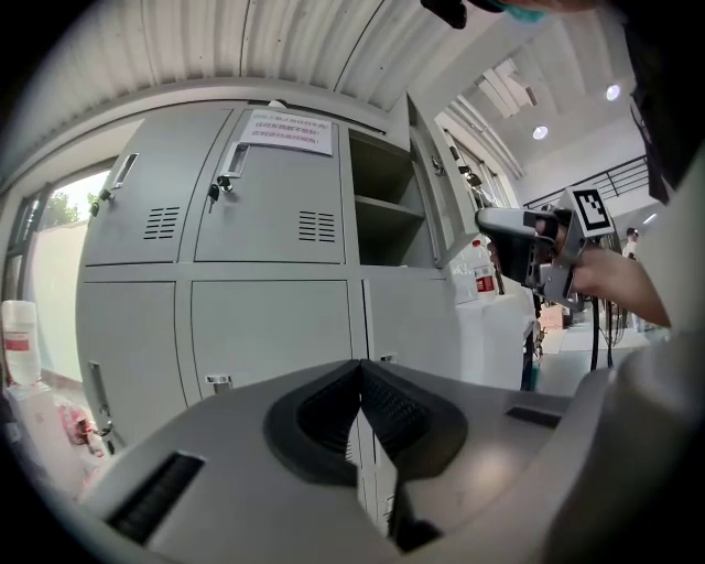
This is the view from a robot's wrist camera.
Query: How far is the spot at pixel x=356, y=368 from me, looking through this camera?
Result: I'd say 100 mm.
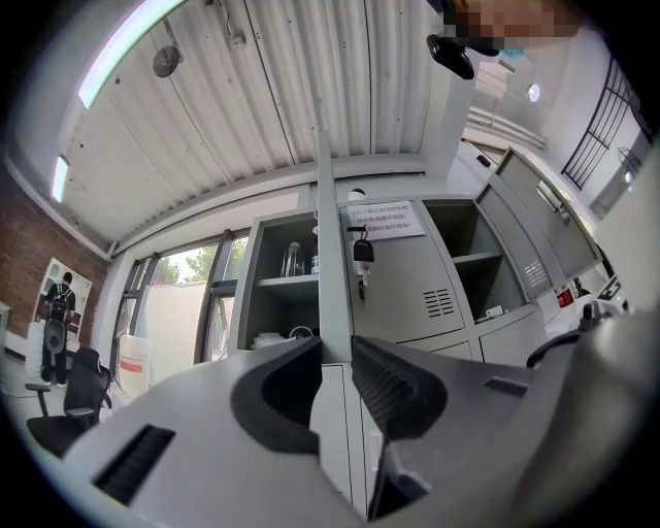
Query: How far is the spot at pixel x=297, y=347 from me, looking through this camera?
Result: I'd say 83 mm.
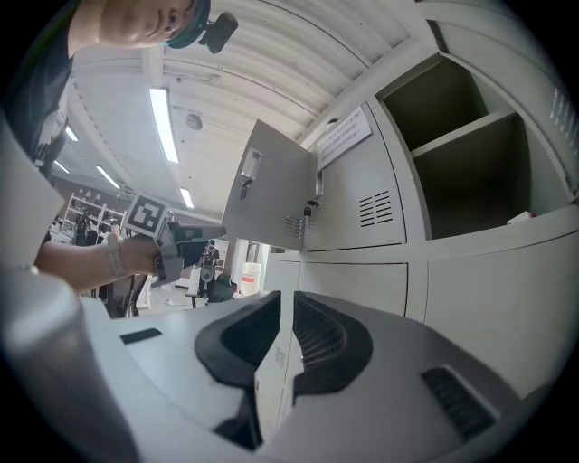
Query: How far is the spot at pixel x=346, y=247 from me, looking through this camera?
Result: I'd say 281 mm.
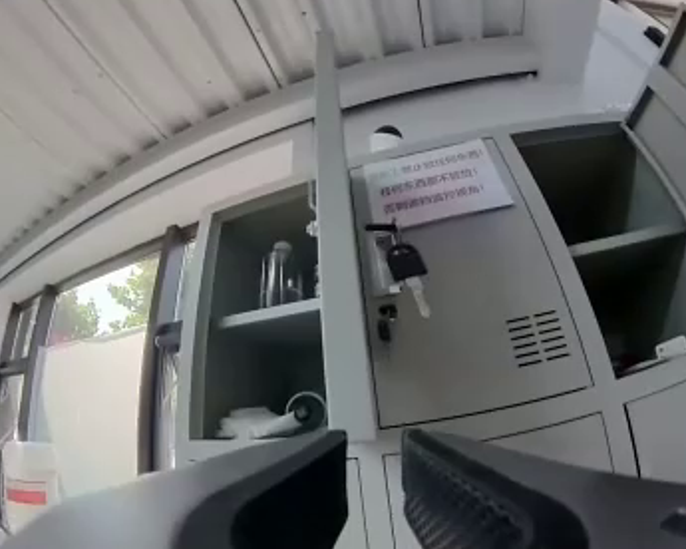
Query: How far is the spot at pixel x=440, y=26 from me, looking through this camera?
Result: I'd say 1111 mm.
